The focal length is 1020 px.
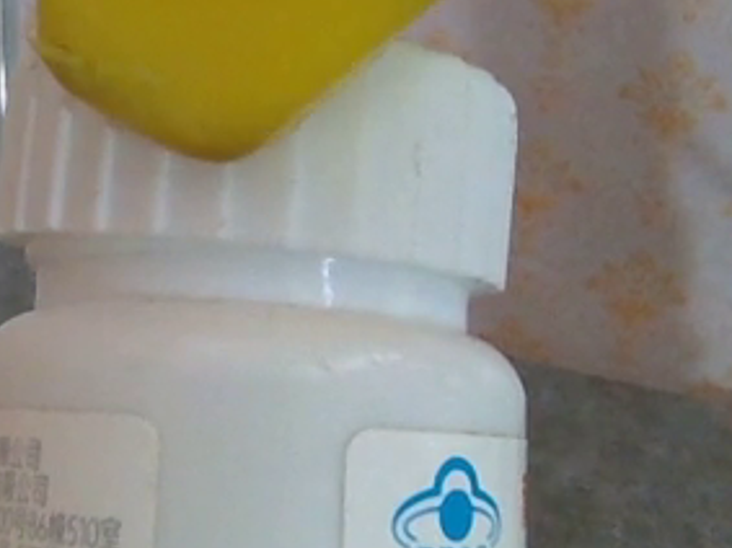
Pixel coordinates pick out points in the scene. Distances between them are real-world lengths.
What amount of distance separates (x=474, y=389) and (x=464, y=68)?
0.022 meters

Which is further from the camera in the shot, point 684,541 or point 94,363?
point 684,541

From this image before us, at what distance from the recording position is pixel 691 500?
51.8 cm

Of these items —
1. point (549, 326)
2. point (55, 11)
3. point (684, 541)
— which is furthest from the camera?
point (549, 326)

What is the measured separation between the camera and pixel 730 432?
584 mm

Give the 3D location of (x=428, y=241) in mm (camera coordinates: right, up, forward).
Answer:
(4, 2, 69)

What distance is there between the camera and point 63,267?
0.067m

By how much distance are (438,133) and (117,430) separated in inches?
1.14

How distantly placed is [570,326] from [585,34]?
7.41 inches

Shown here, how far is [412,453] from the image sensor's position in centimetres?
6.3

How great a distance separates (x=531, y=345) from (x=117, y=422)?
2.158 feet

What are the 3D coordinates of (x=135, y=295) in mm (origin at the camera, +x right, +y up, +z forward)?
(-15, -1, 65)

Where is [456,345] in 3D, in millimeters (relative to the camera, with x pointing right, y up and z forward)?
(6, -5, 70)

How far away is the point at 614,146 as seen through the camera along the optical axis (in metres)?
0.648

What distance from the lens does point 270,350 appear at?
0.200ft

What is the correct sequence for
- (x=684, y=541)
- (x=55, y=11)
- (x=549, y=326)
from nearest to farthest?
1. (x=55, y=11)
2. (x=684, y=541)
3. (x=549, y=326)

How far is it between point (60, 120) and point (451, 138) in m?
0.026

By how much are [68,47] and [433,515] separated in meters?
0.036

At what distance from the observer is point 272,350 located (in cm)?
6.1

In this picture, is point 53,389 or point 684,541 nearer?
point 53,389

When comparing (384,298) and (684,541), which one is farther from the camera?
(684,541)

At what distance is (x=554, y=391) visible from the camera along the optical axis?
60.9 centimetres

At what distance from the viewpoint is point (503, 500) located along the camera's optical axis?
0.231 ft
